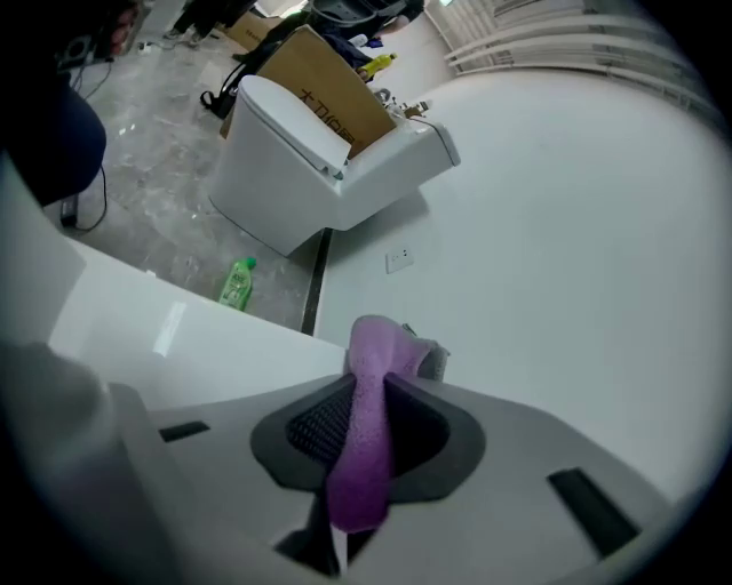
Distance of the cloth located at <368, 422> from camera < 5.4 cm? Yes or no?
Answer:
no
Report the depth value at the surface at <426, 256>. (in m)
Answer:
Maybe 0.442 m.
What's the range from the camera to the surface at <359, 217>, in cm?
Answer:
Depth: 52.4 cm.
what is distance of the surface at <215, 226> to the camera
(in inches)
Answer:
Its depth is about 18.6 in.
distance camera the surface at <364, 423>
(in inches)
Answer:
That's 3.6 in.
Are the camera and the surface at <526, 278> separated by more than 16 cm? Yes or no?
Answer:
yes
